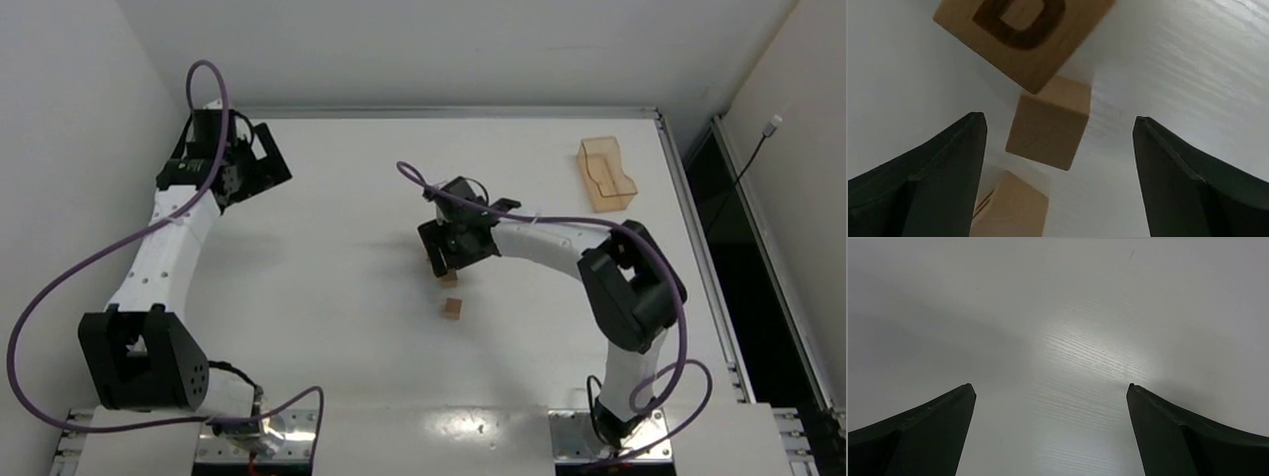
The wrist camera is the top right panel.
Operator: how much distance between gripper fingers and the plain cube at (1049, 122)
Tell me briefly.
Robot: Roughly 11 mm.
